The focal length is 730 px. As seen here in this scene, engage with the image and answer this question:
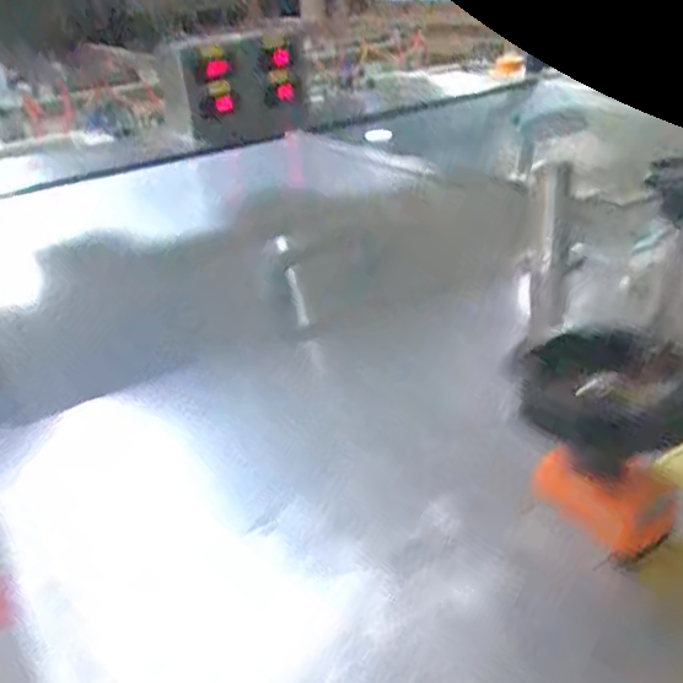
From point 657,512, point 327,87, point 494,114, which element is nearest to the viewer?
point 657,512

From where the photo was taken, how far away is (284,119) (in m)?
1.407

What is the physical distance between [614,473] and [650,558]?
0.159ft

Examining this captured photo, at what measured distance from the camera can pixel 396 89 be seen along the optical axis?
2666mm

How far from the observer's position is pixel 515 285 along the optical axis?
2.409 ft

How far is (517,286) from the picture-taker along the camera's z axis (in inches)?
28.83

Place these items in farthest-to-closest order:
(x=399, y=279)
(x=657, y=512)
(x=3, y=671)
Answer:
(x=399, y=279)
(x=3, y=671)
(x=657, y=512)

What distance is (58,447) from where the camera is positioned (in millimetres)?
570

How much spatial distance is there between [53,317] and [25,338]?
0.040m

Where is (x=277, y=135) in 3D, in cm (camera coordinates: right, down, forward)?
(-12.3, -39.1, 138.5)

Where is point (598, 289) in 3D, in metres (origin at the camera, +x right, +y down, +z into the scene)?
(0.252, -0.051, 0.713)

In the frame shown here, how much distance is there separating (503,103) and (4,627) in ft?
4.468

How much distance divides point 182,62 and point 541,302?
34.11 inches

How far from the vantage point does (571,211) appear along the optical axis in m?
0.716

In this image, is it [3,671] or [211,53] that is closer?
[3,671]

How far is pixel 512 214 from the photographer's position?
0.841 meters

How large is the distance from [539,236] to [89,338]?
1.620ft

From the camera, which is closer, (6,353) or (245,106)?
(6,353)

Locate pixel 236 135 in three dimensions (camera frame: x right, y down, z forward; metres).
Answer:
(-0.196, -0.384, 1.359)

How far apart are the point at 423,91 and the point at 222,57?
1577 mm

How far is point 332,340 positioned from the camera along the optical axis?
830mm

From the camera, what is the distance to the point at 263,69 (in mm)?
1350

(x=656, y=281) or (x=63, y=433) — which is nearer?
(x=63, y=433)
